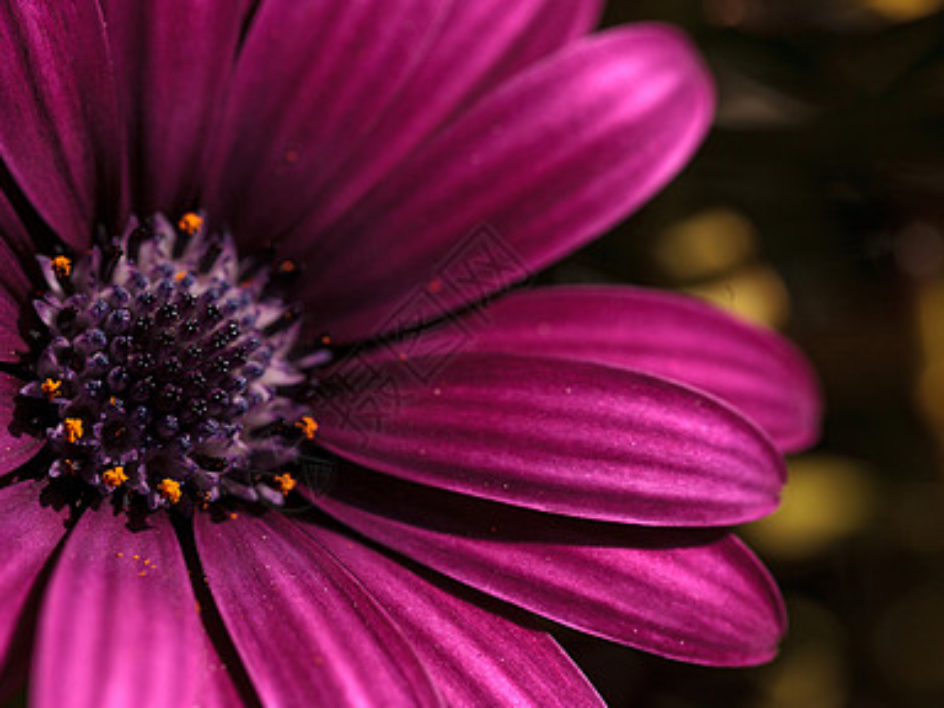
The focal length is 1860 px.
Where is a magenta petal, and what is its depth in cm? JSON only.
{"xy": [581, 569], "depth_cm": 7.8}
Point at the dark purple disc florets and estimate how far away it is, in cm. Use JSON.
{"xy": [170, 369], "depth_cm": 8.3}
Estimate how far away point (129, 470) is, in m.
0.080
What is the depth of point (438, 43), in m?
0.084
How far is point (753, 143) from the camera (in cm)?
9.9
